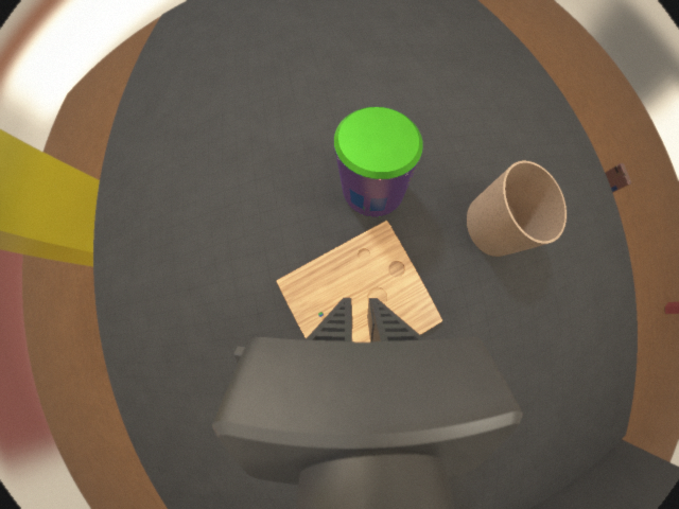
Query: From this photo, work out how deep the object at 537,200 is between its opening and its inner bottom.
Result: 91mm
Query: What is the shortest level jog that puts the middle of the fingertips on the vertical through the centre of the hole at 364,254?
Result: 50mm
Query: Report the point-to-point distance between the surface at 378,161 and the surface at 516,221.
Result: 221mm
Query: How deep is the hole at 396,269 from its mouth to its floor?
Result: 5mm
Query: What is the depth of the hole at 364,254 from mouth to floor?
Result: 4mm
